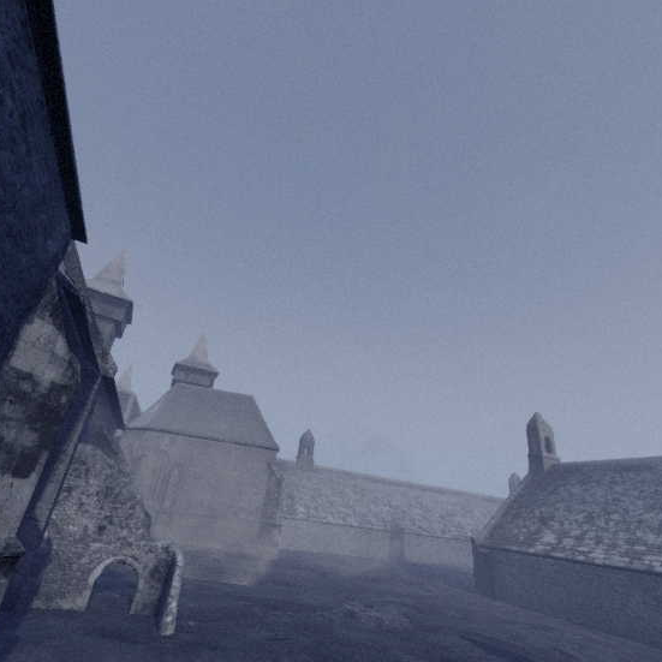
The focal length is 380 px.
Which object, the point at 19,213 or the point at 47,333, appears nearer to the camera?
the point at 19,213

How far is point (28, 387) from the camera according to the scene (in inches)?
230

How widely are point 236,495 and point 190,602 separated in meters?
14.7

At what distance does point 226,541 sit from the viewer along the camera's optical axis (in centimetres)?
2689

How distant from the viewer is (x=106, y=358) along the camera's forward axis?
13459 mm

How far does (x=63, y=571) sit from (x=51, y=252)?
10734 millimetres

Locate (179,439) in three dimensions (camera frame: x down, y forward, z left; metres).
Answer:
(8.20, 28.69, 11.57)

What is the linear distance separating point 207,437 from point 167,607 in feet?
62.5

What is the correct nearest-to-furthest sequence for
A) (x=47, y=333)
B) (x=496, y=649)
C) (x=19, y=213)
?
(x=19, y=213)
(x=47, y=333)
(x=496, y=649)

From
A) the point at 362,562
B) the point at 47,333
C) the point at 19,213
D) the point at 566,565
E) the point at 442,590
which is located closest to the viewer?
the point at 19,213

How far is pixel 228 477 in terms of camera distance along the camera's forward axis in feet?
93.9

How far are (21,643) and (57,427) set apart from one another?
20.8 ft

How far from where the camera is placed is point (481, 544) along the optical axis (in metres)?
27.0

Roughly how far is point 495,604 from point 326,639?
15.7 m

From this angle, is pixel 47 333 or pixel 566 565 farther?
pixel 566 565

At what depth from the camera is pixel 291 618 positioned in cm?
1378

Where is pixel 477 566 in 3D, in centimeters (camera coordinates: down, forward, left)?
(1586, 2663, -975)

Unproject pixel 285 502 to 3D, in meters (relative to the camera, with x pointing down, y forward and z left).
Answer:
(18.38, 41.18, 5.05)

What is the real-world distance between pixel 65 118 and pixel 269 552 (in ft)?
93.0

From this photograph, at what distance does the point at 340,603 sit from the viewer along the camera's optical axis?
56.7ft

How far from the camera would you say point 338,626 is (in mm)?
13577

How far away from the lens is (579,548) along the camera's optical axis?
22053 mm

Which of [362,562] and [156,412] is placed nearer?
[156,412]
